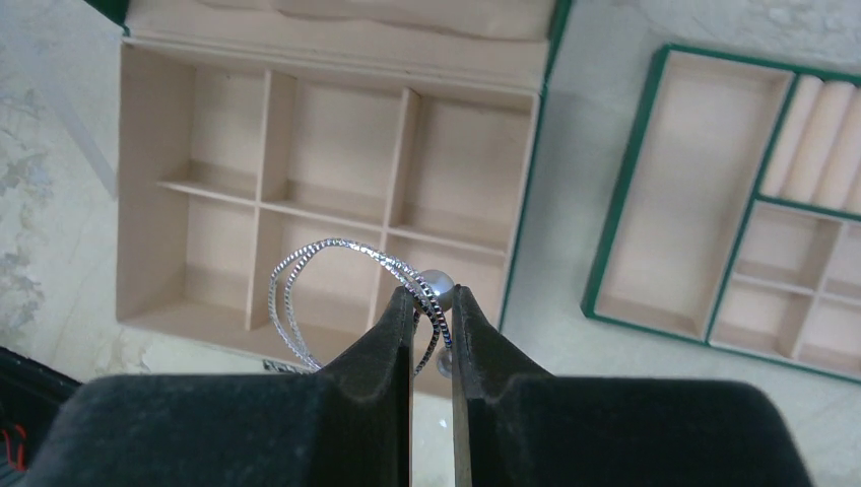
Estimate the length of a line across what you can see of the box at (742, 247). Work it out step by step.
Real span ≈ 15.8 cm
Edges: (719, 347), (787, 64)
Span in pixels = √((787 − 719)² + (347 − 64)²) = 291 px
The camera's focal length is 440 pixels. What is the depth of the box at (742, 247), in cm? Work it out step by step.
Depth = focal length × real span / span in pixels = 440 × 15.8 / 291 = 23.9 cm
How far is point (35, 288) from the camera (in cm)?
34.0
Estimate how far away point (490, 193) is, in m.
0.269
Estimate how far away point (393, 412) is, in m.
0.068
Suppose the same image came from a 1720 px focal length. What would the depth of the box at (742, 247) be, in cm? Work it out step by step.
Depth = focal length × real span / span in pixels = 1720 × 15.8 / 291 = 93.4 cm
